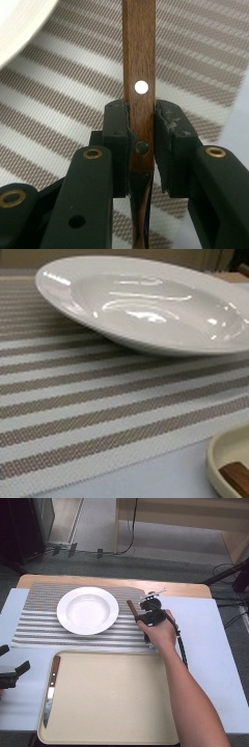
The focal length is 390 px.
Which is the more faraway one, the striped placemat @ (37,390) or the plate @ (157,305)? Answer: the plate
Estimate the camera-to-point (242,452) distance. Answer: 0.226 metres
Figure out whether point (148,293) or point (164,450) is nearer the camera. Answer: point (164,450)
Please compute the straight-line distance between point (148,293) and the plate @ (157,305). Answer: 0.019 metres
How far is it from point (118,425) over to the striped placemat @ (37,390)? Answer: 0.059 metres
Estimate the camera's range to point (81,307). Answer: 0.340 metres
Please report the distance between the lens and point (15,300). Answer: 0.379 metres
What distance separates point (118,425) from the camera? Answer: 0.236 metres
